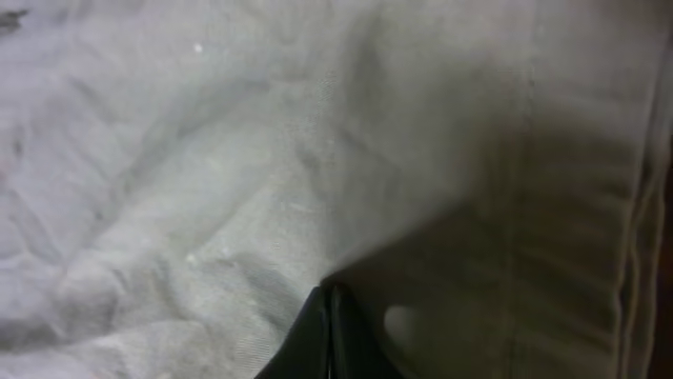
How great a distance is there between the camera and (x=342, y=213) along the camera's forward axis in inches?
4.37

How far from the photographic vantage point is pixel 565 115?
3.47 inches

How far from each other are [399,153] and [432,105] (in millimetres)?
17

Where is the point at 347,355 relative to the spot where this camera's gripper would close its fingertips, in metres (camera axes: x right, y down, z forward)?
(0.003, -0.005, -0.035)

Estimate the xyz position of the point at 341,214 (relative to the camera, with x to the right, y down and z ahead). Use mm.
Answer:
(3, 8, 111)

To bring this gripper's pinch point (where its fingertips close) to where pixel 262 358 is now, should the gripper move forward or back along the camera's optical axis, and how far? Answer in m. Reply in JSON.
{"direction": "forward", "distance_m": 0.025}

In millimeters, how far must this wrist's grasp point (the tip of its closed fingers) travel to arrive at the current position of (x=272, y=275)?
34

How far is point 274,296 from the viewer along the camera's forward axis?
0.120 metres

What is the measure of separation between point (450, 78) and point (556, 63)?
0.026m

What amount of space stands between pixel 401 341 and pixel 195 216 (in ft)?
0.306

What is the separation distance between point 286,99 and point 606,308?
112 mm

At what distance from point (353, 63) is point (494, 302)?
0.083 m

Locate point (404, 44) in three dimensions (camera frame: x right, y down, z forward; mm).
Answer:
(22, -44, 103)

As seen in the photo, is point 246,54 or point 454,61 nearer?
point 454,61

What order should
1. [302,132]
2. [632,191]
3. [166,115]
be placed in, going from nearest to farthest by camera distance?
[632,191] < [302,132] < [166,115]

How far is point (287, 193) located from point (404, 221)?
42 mm

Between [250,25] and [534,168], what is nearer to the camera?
[534,168]

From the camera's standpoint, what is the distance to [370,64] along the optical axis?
0.108 m

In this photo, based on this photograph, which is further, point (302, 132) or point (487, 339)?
point (302, 132)

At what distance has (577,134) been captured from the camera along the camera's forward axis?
0.287 feet

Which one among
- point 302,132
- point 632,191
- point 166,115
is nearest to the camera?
point 632,191

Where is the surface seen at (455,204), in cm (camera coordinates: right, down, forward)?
(3.5, 0.5, 9.8)

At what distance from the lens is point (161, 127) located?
151mm

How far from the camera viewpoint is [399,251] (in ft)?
0.341

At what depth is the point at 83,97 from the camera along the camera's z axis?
17.0 cm

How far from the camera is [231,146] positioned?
133 millimetres

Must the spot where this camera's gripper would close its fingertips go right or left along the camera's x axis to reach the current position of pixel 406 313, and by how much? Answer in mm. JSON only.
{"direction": "right", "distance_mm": 22}
